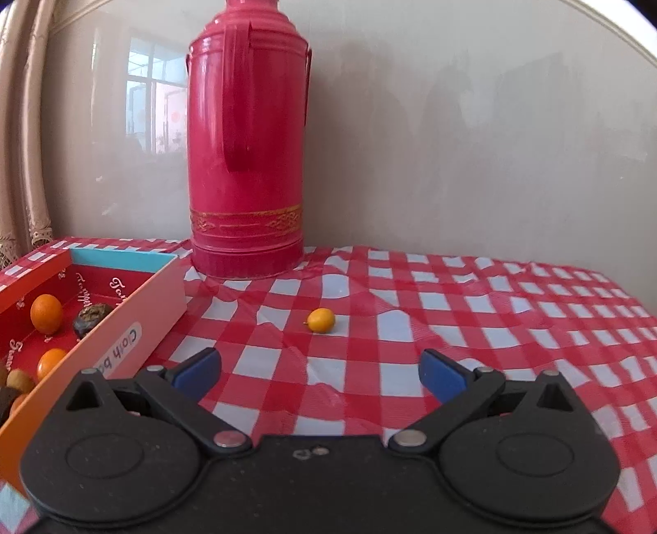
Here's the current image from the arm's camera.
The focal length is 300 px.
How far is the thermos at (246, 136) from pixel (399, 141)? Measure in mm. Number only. 233
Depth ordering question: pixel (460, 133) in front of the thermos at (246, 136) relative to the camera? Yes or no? No
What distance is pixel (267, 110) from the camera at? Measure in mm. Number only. 273
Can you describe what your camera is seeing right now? I see a table with a red-and-white checked cloth, holding a tall pink flask, a small orange-yellow fruit and an open box with a few items in it, with my black gripper in the foreground.
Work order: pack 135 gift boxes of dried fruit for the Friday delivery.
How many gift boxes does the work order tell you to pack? The work order says to pack 135 gift boxes.
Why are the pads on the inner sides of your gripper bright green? They aren't green; the pads are blue.
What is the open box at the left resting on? The open box is resting on the table's checked cloth.
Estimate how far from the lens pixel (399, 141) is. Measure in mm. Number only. 399
